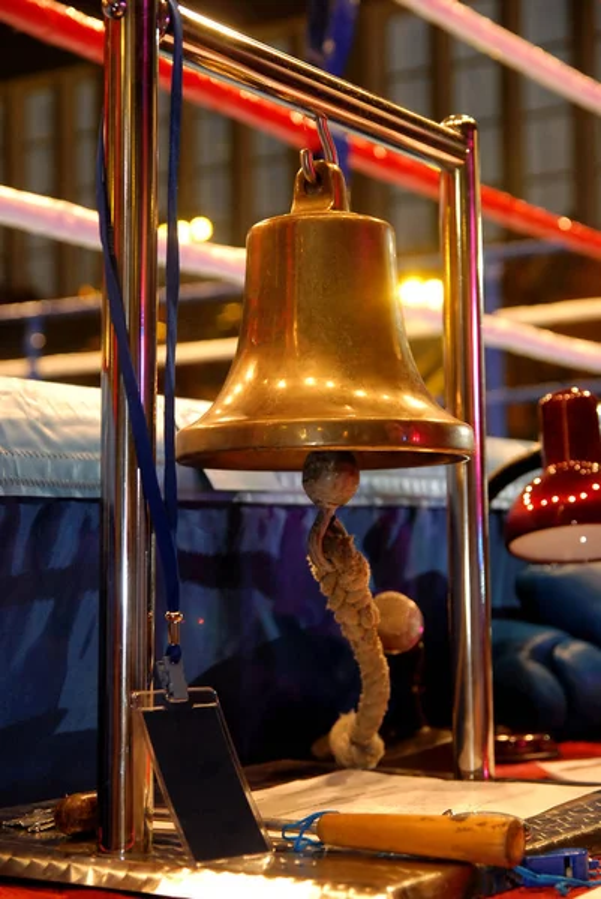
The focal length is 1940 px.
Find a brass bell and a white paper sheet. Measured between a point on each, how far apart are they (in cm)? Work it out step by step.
Brass bell: at (321, 351), depth ≈ 131.4 cm
White paper sheet: at (409, 794), depth ≈ 145.7 cm
Difference across the image ≈ 33.3 cm
Depth difference = 145.7 − 131.4 = 14.3 cm
Distance = √(difference across the image² + depth difference²) = √(33.3² + 14.3²) = 36.2 cm
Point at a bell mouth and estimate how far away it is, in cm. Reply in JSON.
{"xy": [324, 438], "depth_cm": 123.0}
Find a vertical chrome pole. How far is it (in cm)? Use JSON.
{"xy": [468, 472], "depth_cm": 164.3}
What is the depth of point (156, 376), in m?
1.288
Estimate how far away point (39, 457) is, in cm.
148.7
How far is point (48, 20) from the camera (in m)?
2.065
